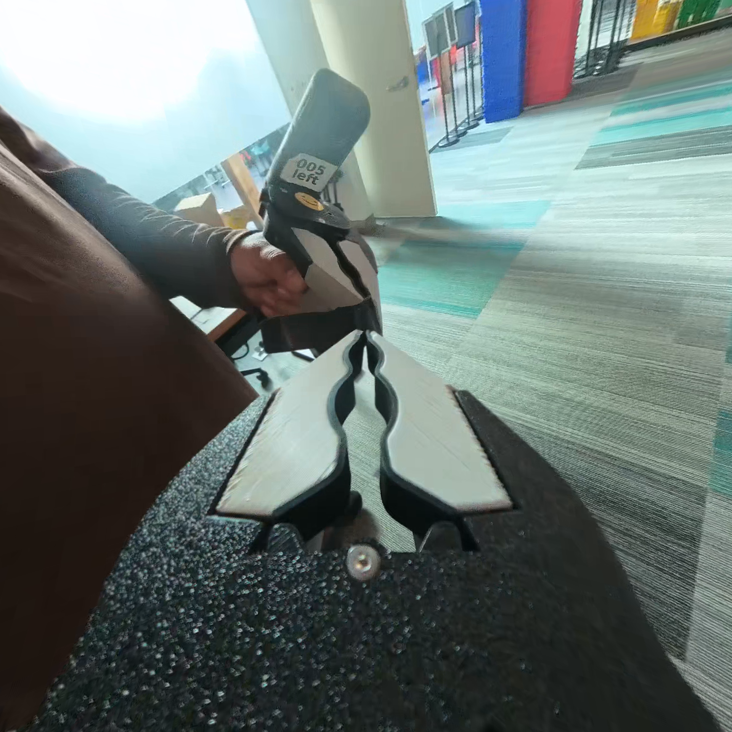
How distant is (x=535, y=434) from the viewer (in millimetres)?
1148

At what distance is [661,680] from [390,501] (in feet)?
0.16

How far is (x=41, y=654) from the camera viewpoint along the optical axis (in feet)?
0.62

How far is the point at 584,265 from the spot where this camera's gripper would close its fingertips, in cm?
197.8

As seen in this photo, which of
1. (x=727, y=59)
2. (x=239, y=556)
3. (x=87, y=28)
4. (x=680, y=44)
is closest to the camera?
(x=239, y=556)

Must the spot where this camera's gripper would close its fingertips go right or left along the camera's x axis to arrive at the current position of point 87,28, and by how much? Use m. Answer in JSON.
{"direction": "left", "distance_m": 1.392}

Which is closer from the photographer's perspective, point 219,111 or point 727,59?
point 219,111

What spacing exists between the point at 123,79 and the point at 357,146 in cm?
150.0

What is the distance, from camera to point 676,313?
50.74 inches

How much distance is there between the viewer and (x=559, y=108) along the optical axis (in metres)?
3.37

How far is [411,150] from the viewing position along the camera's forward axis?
7.489ft

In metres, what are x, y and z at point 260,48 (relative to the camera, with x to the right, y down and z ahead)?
(-0.735, -2.207, 2.133)

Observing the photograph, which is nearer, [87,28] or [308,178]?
[308,178]

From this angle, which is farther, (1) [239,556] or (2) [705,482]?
(2) [705,482]

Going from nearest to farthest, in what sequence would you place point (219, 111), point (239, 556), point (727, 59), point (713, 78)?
point (239, 556), point (219, 111), point (713, 78), point (727, 59)

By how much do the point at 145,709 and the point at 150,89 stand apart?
2.68m

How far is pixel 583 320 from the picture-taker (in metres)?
1.42

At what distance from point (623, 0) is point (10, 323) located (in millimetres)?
6296

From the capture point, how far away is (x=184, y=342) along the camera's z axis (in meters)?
0.28

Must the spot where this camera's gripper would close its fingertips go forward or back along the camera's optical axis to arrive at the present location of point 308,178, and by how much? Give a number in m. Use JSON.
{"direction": "forward", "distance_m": 0.108}

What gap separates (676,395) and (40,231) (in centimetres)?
157.7

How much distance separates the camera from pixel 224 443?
0.08m

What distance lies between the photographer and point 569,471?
1.03 metres

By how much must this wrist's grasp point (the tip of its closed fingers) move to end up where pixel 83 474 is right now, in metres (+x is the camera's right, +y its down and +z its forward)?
(-0.159, 0.075, 0.020)

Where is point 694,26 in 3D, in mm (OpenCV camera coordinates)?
(3675, -3799, 3432)

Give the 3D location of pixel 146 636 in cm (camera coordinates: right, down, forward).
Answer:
(-3.1, 3.8, 4.3)

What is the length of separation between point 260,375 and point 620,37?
5.96 m
